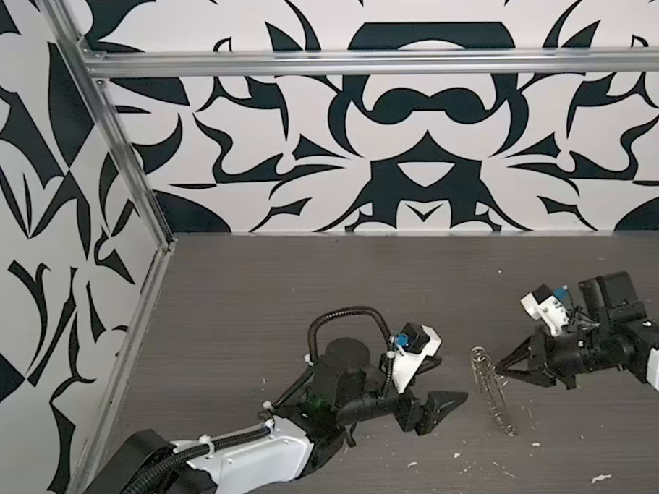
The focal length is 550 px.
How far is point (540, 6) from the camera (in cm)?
89.0
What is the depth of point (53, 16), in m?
0.860
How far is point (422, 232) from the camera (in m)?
1.259
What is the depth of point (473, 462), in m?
0.907
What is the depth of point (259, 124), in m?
1.049
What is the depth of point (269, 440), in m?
0.587
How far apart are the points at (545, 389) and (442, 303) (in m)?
0.371
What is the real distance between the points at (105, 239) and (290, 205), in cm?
37.2
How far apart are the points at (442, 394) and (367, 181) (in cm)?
57.5
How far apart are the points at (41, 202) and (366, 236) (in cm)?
62.5
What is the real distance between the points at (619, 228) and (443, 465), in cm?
71.9
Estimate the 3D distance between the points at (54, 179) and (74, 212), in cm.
7.2
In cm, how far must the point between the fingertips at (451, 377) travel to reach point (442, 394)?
7.0
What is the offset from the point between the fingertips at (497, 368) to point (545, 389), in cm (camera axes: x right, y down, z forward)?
6.3, 2.5, -3.7
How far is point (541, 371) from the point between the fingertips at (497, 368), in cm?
10.3
